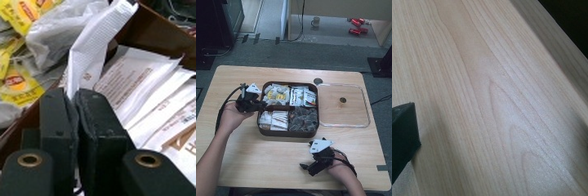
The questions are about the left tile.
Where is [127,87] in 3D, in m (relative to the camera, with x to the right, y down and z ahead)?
(0.016, -0.006, 0.178)

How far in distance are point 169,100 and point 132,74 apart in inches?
1.05

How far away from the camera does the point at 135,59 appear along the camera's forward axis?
0.19 meters

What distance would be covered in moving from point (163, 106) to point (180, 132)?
17mm

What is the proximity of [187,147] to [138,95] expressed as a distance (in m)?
0.04

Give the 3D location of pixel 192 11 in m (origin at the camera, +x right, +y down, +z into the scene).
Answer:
(0.060, -0.056, 0.205)

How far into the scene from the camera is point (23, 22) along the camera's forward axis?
165 millimetres

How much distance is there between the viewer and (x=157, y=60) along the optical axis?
188 mm

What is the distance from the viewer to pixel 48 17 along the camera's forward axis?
16.3 cm

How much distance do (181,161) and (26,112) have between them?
81 mm

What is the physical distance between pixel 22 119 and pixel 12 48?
5.7cm

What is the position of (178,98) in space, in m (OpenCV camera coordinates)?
(0.044, 0.000, 0.175)

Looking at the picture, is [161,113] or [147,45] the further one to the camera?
[147,45]

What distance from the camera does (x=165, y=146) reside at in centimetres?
15.7

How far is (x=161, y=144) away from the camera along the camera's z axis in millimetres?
154

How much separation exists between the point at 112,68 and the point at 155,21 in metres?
0.04

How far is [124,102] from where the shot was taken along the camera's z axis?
16.9 cm

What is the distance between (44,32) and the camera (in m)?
0.16

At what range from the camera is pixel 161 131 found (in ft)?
0.52
